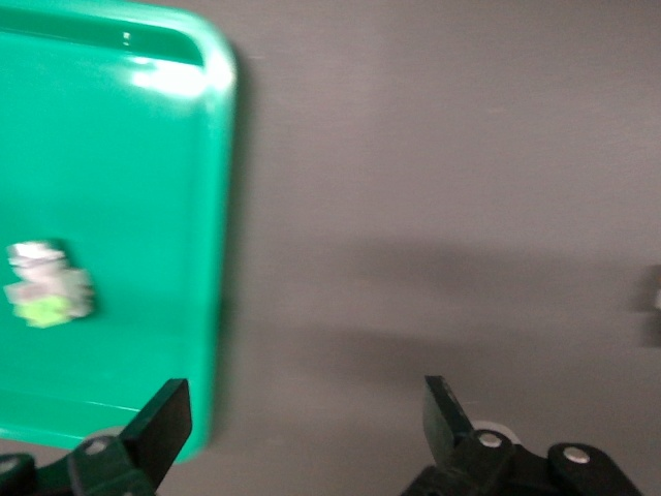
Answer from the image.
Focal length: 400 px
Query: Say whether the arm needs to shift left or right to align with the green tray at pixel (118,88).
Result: left
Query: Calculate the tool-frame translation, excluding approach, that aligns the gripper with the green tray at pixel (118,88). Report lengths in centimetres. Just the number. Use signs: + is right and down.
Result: (-14.3, -16.8)
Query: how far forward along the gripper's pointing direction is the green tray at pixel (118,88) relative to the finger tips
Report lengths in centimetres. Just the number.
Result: 13.2
